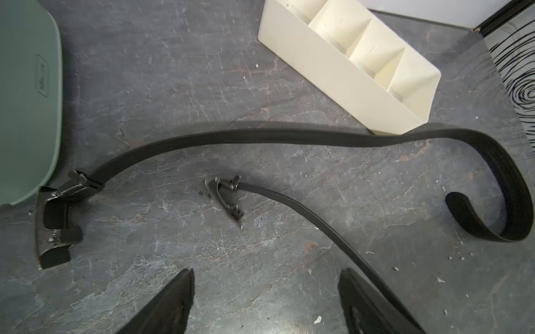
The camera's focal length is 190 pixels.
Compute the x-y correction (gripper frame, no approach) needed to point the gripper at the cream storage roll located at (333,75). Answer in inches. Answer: Right 4.2 inches, up 3.0 inches.
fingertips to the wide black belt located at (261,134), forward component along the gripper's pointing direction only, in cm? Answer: 20.2 centimeters.
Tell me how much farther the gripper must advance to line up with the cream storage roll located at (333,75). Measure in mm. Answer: 259 millimeters.
